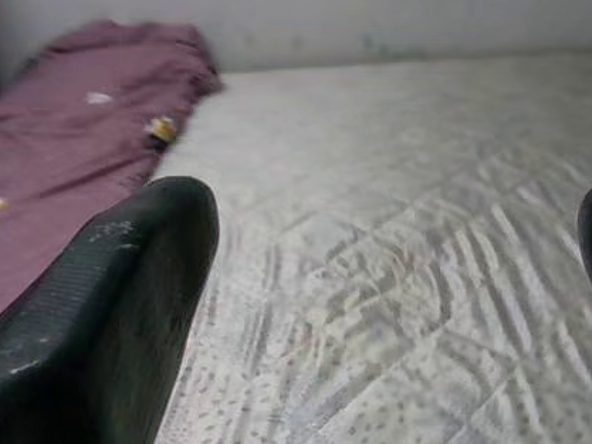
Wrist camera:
Give me the depth of the spot at column 154, row 65. Round it. Answer: 128 cm
What depth would a depth sensor at the camera report for the spot at column 210, row 151? Round it. Answer: 106 cm
Which is the far one, the spot at column 101, row 253 or the spot at column 384, row 247? Answer: the spot at column 384, row 247
Depth estimate for the spot at column 560, row 338, please. Round it. Answer: 58 cm
